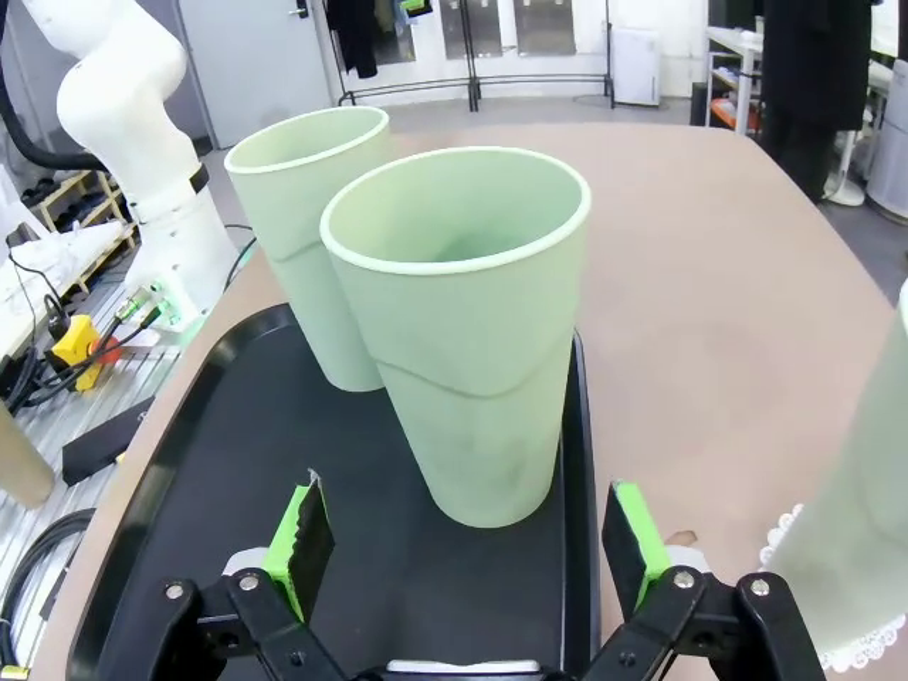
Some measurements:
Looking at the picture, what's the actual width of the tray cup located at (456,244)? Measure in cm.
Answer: roughly 7.3 cm
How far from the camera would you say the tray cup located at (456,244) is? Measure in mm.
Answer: About 213 mm.
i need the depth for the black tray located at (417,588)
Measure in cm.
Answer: The camera is 22.2 cm from the black tray located at (417,588).
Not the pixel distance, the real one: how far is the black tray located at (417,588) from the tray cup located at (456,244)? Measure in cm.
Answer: They're about 15.6 cm apart.
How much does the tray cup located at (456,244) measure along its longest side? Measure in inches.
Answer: Around 5.5 in, longest side.
